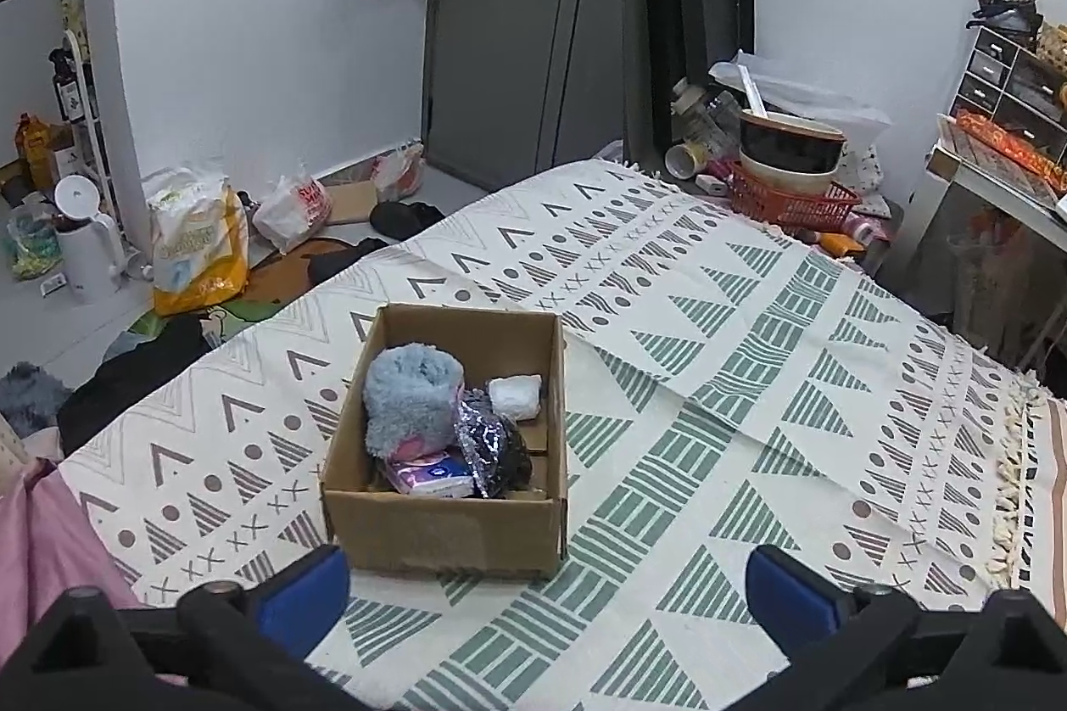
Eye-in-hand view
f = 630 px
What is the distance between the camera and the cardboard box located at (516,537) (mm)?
~393 mm
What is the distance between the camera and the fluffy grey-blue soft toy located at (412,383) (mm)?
~454 mm
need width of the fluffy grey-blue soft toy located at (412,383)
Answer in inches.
~2.6 in
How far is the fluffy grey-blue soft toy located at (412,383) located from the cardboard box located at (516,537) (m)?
~0.140 m
